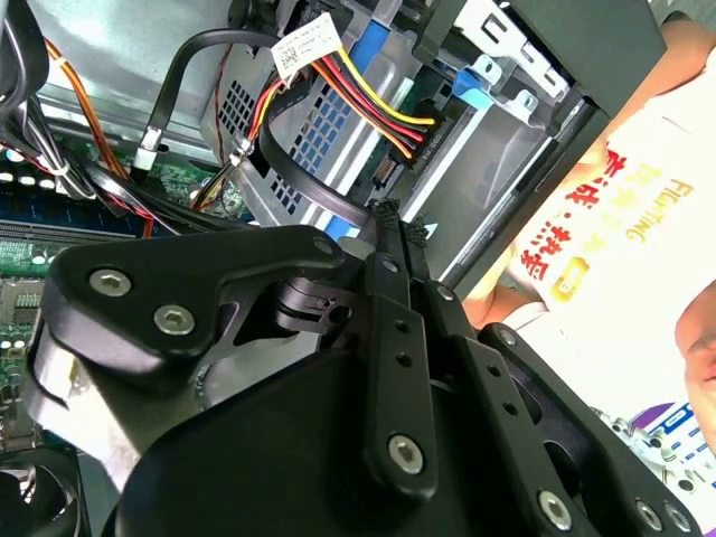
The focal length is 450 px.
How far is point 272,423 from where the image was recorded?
2.68 inches

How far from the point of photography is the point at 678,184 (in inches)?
23.25

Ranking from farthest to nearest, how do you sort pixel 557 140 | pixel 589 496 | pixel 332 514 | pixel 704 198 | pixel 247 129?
pixel 704 198 → pixel 247 129 → pixel 557 140 → pixel 589 496 → pixel 332 514

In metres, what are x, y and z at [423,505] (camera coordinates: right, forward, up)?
(0.010, 0.063, -0.034)

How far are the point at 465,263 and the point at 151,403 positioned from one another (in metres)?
0.19

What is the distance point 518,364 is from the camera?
0.358 ft

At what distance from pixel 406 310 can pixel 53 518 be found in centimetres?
32.7

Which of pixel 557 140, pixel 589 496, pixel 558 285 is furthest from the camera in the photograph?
pixel 558 285

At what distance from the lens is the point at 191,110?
276 millimetres

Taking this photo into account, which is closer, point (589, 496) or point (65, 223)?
point (589, 496)

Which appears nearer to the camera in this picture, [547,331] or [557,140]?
[557,140]

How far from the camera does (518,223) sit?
226 millimetres

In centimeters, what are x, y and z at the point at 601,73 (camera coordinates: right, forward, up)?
(9.9, 17.8, 7.8)

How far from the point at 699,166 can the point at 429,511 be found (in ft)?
2.29

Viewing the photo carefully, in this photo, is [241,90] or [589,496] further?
[241,90]

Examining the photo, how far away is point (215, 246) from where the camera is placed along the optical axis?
3.61 inches

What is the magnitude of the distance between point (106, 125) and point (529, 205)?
237 millimetres

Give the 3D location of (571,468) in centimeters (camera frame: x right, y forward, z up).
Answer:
(4.5, 9.2, -4.2)

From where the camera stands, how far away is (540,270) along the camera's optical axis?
0.70 meters

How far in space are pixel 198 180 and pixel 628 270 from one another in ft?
1.97

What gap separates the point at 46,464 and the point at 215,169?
24.4cm

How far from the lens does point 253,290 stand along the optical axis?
94mm

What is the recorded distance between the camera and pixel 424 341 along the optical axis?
9.2cm
